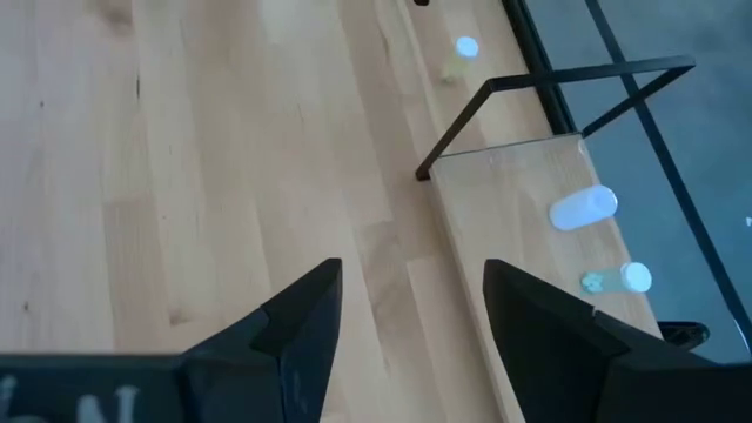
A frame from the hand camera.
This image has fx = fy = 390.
**Question:** Is the right half of the image free of the small bottle at pixel 628,277?
**Answer:** No

**Question:** To move the view from the pale blue-white cap at pixel 465,45 over to the small bottle at pixel 628,277, should the camera pan right or left?
**Answer:** Right

**Question:** If someone viewed this photo upside down, would the small bottle at pixel 628,277 look lower than the pale blue-white cap at pixel 465,45 to them?
**Answer:** No

